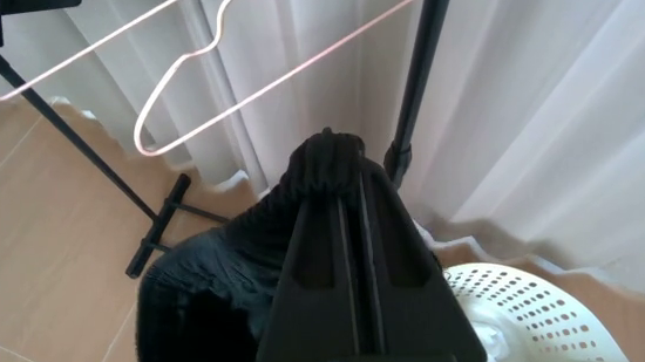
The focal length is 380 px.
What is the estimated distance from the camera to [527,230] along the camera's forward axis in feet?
3.330

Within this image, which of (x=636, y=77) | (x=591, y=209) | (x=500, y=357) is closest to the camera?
(x=636, y=77)

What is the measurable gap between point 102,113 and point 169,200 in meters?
0.394

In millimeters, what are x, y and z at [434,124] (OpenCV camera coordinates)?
(245, -122, 829)

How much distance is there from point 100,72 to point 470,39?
1076 millimetres

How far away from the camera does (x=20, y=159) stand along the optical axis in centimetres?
151.4

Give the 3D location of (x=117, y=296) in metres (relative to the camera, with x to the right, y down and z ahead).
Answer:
(-0.667, 0.380, 1.219)

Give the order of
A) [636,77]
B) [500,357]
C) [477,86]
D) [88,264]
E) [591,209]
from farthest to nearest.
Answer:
[88,264], [500,357], [591,209], [477,86], [636,77]

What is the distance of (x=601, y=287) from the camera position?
1.178 m

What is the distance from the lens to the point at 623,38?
513mm

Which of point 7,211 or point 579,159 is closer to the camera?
point 579,159

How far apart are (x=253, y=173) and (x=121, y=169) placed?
640mm

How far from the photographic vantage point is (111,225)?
1.352 meters

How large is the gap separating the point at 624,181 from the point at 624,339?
2.178ft

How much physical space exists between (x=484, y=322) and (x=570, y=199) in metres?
0.475

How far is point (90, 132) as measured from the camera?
1.573m

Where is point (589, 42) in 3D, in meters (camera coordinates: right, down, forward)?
(0.374, -0.194, 0.530)

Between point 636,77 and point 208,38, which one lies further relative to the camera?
point 208,38

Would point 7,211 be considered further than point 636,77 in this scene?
Yes

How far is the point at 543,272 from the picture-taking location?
1.213 metres

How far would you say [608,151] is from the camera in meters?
0.687

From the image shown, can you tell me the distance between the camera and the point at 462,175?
0.927m

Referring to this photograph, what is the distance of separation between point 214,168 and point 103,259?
494 millimetres
